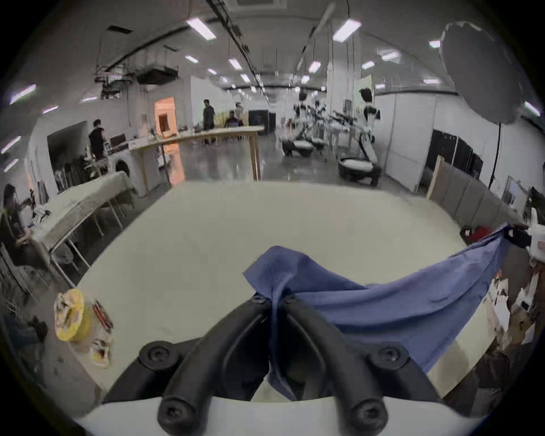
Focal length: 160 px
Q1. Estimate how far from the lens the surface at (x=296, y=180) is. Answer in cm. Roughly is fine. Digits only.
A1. 236

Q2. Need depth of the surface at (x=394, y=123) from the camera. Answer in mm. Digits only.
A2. 2232

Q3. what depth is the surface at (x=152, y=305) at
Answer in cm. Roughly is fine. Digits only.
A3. 31

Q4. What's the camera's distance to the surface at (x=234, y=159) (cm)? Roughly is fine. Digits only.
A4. 356

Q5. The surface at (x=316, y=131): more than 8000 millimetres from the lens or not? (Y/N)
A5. N

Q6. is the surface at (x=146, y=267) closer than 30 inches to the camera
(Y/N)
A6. Y

